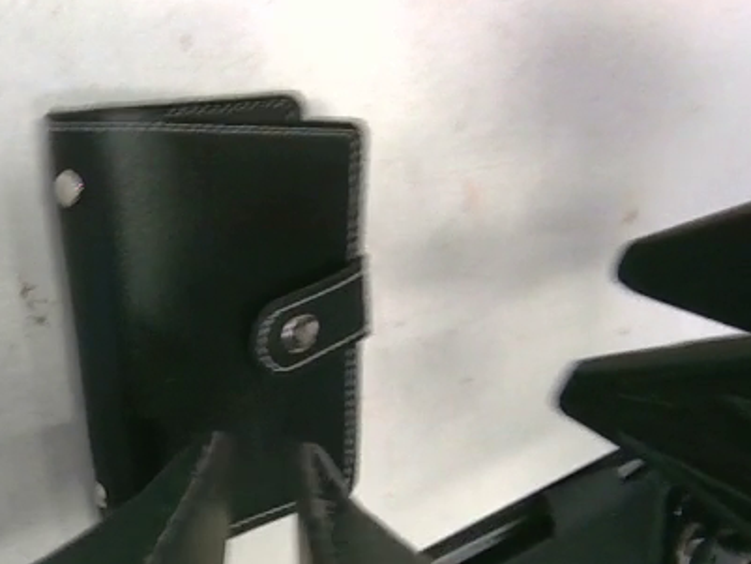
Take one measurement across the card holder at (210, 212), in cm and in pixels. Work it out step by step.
Real size ≈ 10.6 cm
Edges: (202, 101), (236, 531)
Apparent size = √((236 - 202)² + (531 - 101)²) = 431 px
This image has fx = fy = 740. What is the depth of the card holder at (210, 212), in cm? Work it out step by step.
Depth = focal length × real size / apparent size = 740 × 10.6 / 431 = 18.2 cm
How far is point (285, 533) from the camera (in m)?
0.230
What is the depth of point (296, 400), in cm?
19.1
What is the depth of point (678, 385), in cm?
15.4
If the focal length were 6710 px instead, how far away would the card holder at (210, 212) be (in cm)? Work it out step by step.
Depth = focal length × real size / apparent size = 6710 × 10.6 / 431 = 165.0 cm
